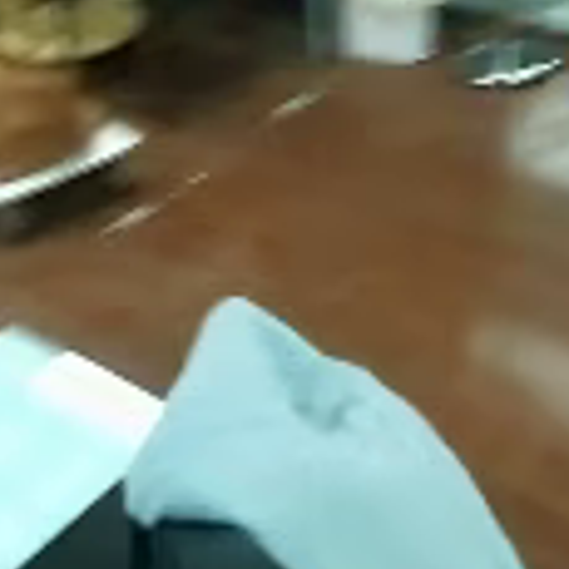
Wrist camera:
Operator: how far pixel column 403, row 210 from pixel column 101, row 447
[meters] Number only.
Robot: 1.22
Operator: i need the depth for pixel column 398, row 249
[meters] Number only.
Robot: 2.01
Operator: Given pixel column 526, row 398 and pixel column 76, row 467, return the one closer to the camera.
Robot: pixel column 76, row 467
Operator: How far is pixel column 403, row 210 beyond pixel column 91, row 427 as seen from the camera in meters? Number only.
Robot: 1.11
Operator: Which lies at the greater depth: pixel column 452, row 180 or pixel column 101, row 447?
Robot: pixel column 452, row 180
